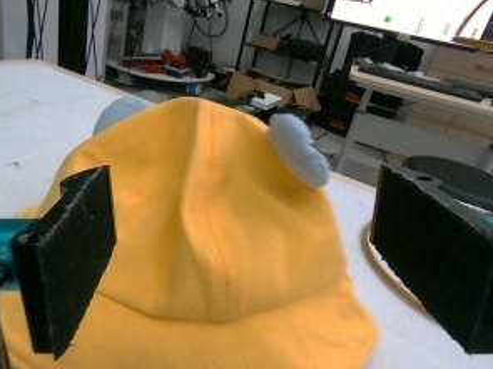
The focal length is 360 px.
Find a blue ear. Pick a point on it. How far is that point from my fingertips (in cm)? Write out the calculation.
Where the fingertips would meet: pixel (234, 189), depth ≈ 11.2 cm
Blue ear: pixel (288, 132), depth ≈ 18.1 cm
Ahead = object depth − fingertip depth = 18.1 − 11.2 = 6.9 cm
Right of the fingertips ≈ 3.2 cm
Down from the fingertips ≈ -2.4 cm
Straight-line distance = √(ahead² + right² + down²) = √(6.9² + 3.2² + (-2.4)²) = 8.0 cm
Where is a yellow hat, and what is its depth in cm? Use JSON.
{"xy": [226, 294], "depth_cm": 16.8}
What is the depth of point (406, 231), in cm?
9.0
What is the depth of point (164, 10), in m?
2.782
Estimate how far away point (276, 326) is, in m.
0.179
